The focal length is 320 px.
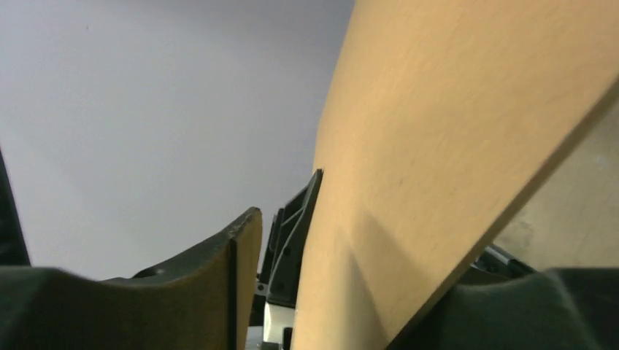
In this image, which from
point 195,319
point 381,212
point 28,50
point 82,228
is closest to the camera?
point 195,319

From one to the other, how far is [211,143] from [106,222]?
0.958 feet

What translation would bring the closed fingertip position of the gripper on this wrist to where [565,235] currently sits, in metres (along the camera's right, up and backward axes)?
(0.328, -0.056, -0.260)

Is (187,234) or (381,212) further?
(187,234)

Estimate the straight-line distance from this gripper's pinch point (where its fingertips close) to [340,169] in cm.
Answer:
7.3

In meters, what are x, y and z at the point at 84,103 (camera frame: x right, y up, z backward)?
(-0.463, 0.154, -0.628)

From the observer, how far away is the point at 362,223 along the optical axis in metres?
0.136

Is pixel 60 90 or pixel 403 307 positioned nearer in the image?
pixel 403 307

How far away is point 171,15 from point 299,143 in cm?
35.4

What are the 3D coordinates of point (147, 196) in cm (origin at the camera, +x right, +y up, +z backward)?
(-36.6, -3.5, -68.6)

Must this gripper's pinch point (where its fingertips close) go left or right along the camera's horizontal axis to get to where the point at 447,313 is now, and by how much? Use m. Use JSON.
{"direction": "right", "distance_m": 0.024}

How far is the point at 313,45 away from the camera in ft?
2.149

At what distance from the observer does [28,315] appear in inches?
1.25

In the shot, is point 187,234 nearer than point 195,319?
No

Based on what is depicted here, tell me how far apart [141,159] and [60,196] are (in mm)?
191

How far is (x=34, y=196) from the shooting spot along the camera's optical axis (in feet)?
2.168

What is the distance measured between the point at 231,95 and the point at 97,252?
46.5 centimetres

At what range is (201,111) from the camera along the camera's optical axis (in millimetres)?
659

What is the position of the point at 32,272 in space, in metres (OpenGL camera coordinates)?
(-0.031, -0.010, -0.034)

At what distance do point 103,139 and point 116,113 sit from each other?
62 millimetres

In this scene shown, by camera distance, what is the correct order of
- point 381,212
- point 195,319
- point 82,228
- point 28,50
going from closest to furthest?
point 195,319
point 381,212
point 28,50
point 82,228

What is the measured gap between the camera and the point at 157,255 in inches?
28.33

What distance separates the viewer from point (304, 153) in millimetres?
706

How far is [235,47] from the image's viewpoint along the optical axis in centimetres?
63.9

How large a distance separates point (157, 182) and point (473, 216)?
722mm

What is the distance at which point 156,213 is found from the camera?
697 millimetres

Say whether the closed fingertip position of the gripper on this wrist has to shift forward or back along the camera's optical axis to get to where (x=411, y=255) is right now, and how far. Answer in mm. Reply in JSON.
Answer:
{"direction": "back", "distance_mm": 64}
